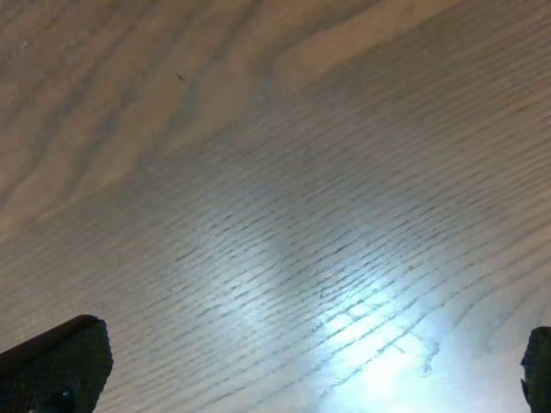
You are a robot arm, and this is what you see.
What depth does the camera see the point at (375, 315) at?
24.2 cm
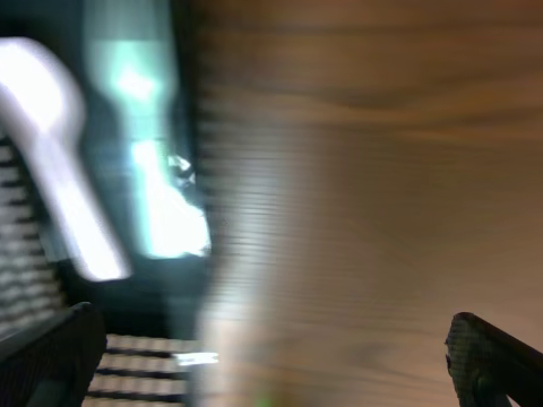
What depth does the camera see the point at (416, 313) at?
28.4 cm
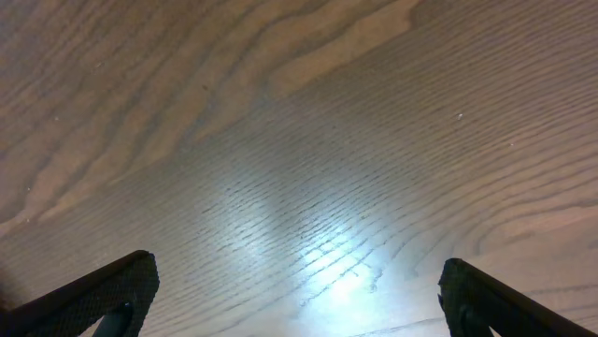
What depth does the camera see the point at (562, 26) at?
18.2 cm
